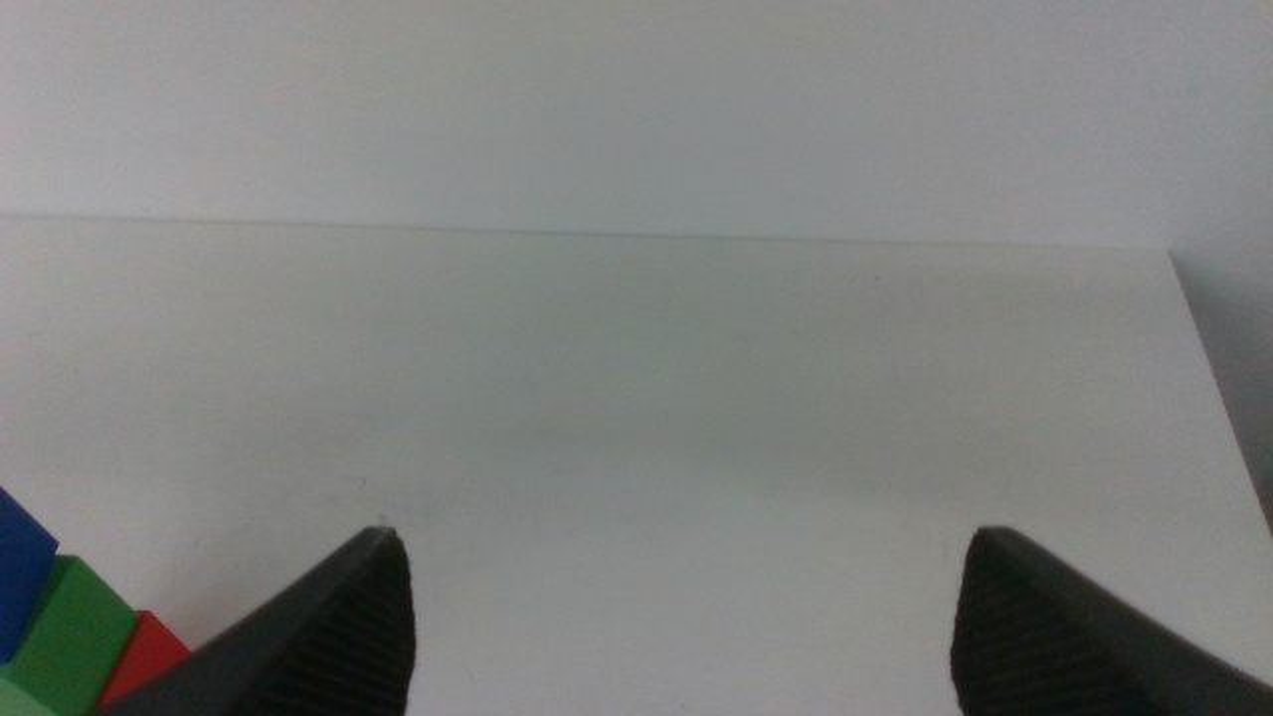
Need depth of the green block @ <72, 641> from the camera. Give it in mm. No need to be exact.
approx. 345 mm
